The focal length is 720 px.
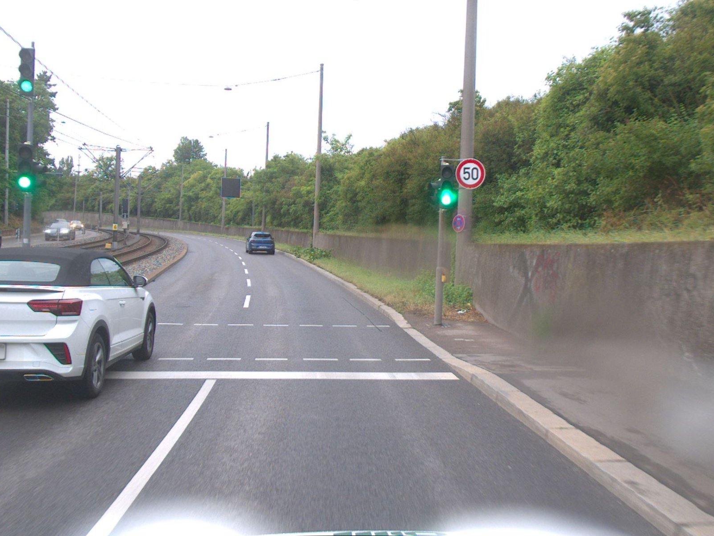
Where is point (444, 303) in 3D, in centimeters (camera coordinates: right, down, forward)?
(202, 78, 1662)

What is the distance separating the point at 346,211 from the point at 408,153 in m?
15.4

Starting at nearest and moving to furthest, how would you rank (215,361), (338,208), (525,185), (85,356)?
(85,356) < (215,361) < (525,185) < (338,208)

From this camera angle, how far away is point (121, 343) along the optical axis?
8395 mm

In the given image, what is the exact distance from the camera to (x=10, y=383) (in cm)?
614

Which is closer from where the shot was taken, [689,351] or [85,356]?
[85,356]

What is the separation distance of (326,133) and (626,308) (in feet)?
135

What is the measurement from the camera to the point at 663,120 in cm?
1301

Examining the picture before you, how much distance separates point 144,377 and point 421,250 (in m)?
14.6

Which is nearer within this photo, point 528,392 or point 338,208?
point 528,392

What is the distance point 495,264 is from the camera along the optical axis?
602 inches

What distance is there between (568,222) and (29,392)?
11.4 metres

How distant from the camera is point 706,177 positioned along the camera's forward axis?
1135 cm

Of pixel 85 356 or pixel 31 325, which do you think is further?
pixel 85 356

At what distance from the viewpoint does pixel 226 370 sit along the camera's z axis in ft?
30.6

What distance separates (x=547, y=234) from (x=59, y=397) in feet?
32.5

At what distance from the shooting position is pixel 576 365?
32.6ft

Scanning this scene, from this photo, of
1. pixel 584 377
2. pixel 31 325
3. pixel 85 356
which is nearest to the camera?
pixel 31 325

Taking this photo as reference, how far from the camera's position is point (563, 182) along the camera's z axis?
1466cm

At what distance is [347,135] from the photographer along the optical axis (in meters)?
50.3

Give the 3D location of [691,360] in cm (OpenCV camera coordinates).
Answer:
(357, 94, 773)

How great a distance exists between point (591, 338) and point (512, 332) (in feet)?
11.5

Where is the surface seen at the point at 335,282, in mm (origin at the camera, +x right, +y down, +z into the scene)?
(-759, 492, 25956)
